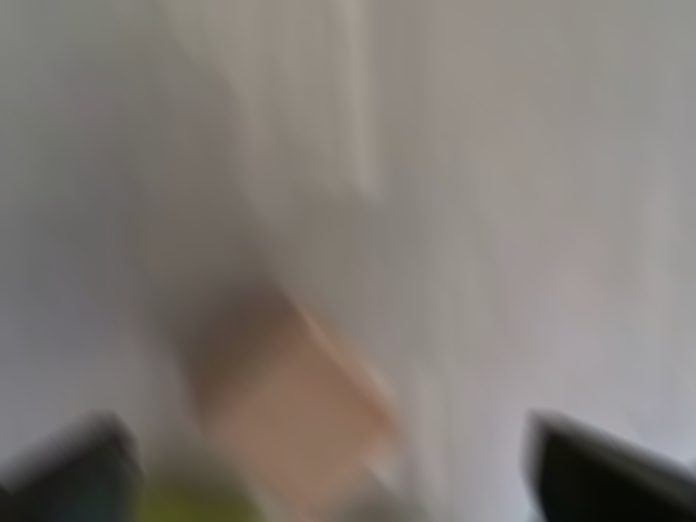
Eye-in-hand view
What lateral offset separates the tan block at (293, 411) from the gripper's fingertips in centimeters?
Left: 0.4 cm.
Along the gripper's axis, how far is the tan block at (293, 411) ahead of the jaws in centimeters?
2.6 cm.
